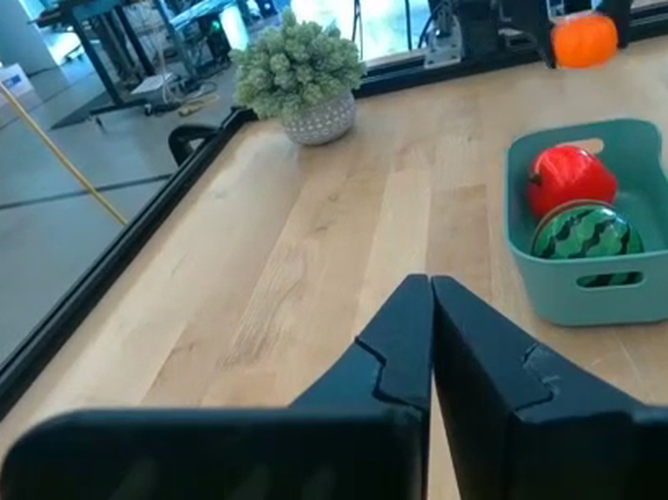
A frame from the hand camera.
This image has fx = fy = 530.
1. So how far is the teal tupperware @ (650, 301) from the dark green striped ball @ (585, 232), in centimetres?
5.1
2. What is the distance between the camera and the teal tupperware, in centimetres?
28.7
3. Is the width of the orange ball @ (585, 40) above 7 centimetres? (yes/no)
no
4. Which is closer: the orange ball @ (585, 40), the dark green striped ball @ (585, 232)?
dark green striped ball
